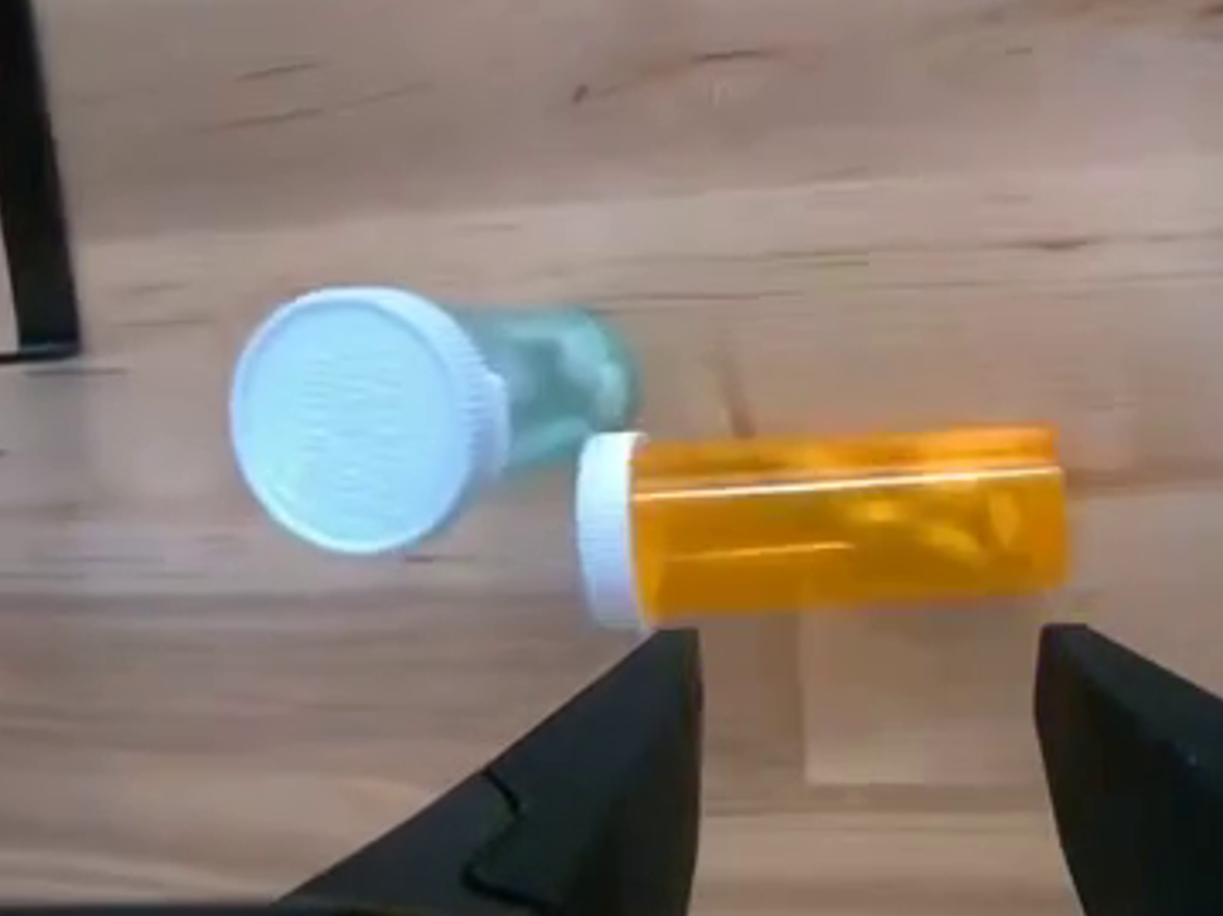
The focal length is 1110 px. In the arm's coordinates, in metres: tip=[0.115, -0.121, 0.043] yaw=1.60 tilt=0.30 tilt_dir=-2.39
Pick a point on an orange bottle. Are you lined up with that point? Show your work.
Orange bottle: at (829, 522)
Where the gripper would land: (922, 580)
Error right in the picture: about -0.013 m
Error up in the picture: about 0.007 m
Picture right, in the arm's axes = (cos(yaw), sin(yaw)) = (cos(1.60), sin(1.60)) = (-0.029, 1.000)
Picture up, in the arm's axes = (-sin(yaw), cos(yaw)) = (-1.000, -0.029)
Move = error right * picture right + error up * picture up = -0.013 * (-0.029, 1.000) + 0.007 * (-1.000, -0.029) = (-0.007, -0.013) m
Target = tip + move = (0.115, -0.121) + (-0.007, -0.013) = (0.108, -0.134) m
Length of the move = sqrt((-0.007)^2 + (-0.013)^2) = 0.015 m
Lined up (within 0.02 m)? 0.015 < 0.02, so yes
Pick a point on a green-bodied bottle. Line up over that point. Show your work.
Green-bodied bottle: at (383, 410)
Where the gripper would land: (922, 580)
Error right in the picture: about -0.048 m
Error up in the picture: about 0.025 m
Picture right, in the arm's axes = (cos(yaw), sin(yaw)) = (cos(1.60), sin(1.60)) = (-0.029, 1.000)
Picture up, in the arm's axes = (-sin(yaw), cos(yaw)) = (-1.000, -0.029)
Move = error right * picture right + error up * picture up = -0.048 * (-0.029, 1.000) + 0.025 * (-1.000, -0.029) = (-0.024, -0.049) m
Target = tip + move = (0.115, -0.121) + (-0.024, -0.049) = (0.091, -0.170) m
Length of the move = sqrt((-0.024)^2 + (-0.049)^2) = 0.055 m
Lined up already (within 0.02 m)? 0.055 >= 0.02, so no
